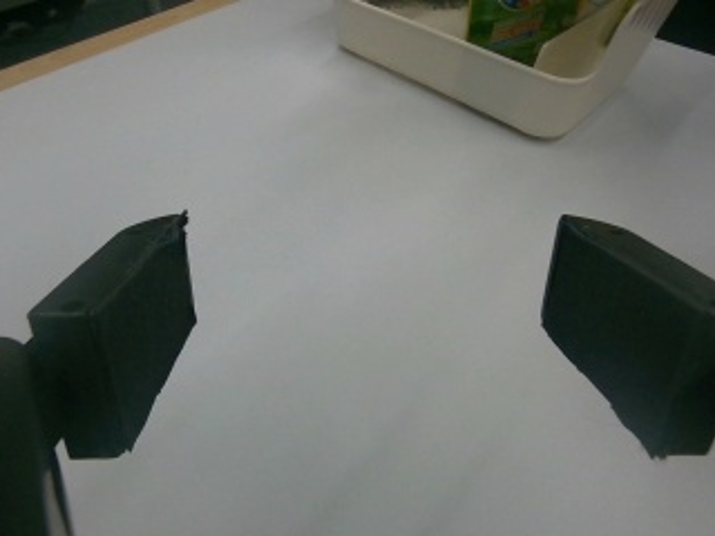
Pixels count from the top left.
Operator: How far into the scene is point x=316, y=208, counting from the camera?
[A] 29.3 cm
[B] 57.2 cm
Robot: A
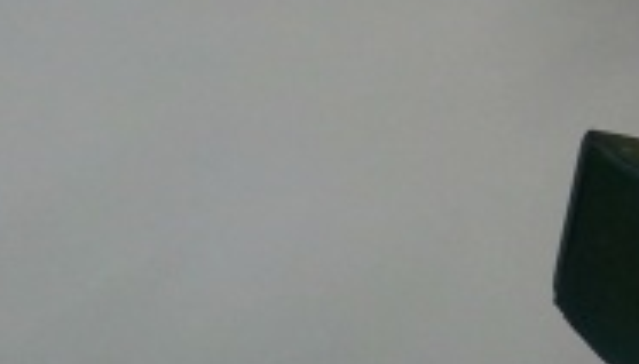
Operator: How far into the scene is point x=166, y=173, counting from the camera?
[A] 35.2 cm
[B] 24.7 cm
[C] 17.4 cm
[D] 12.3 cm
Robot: B
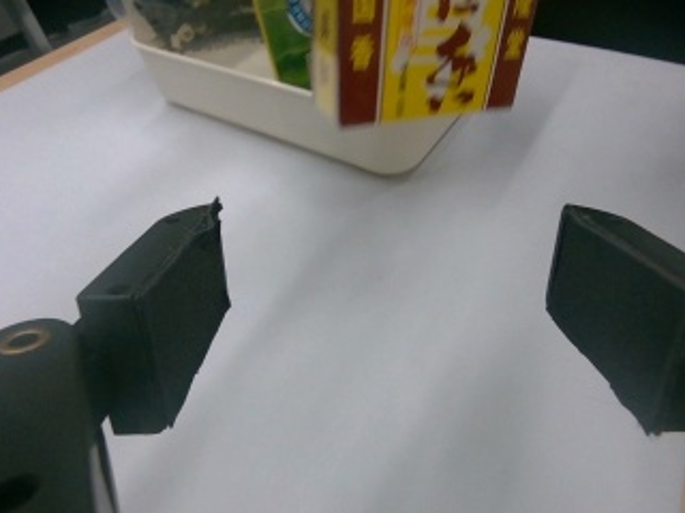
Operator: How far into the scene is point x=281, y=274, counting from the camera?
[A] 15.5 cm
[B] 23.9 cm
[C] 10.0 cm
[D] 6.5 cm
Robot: B
